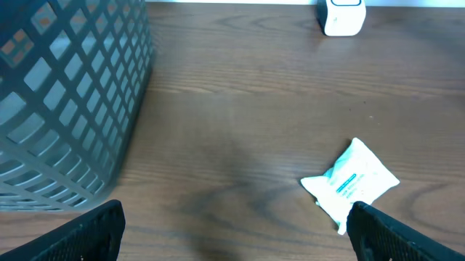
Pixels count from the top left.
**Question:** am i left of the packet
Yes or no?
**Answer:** Yes.

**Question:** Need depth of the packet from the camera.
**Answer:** Roughly 12.9 inches from the viewpoint.

